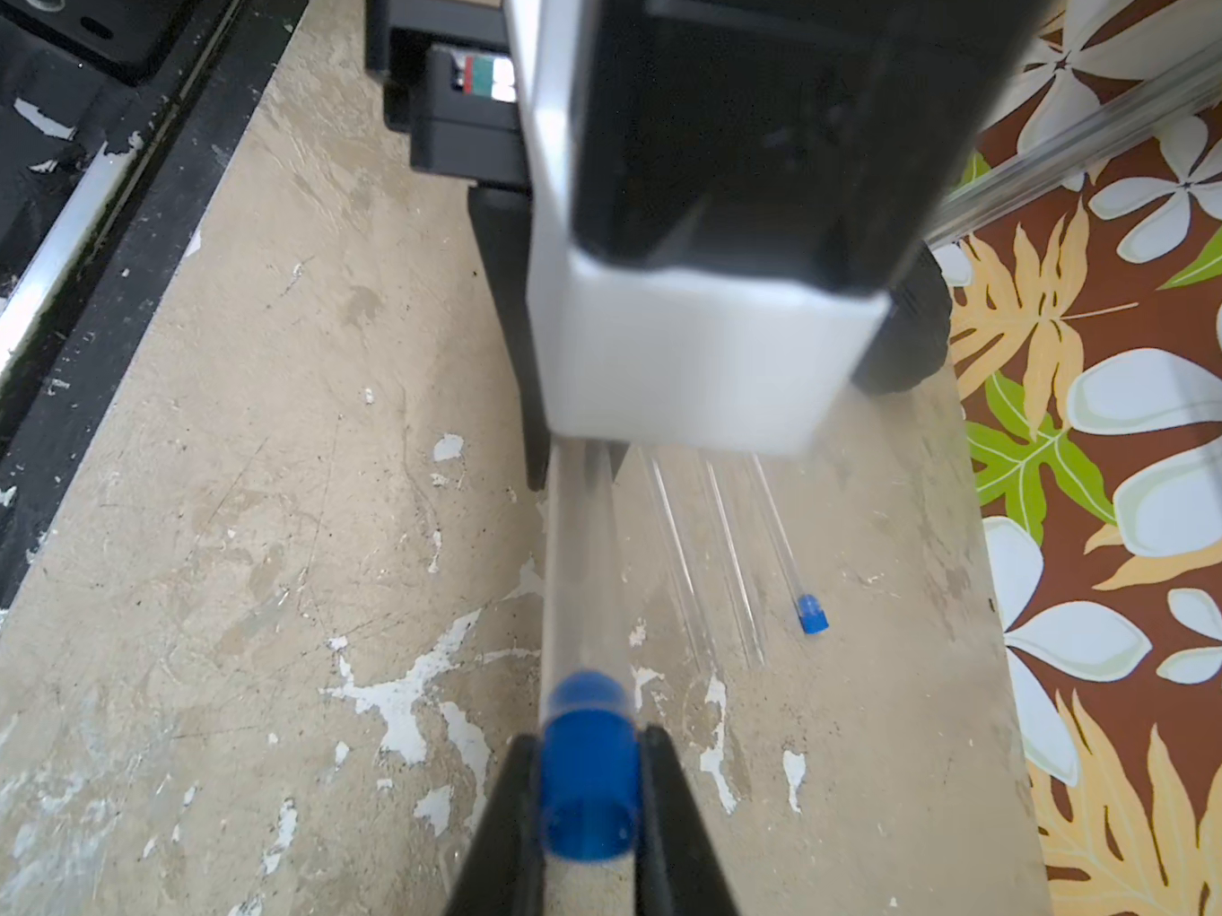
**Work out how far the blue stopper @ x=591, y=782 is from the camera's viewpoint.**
8 centimeters

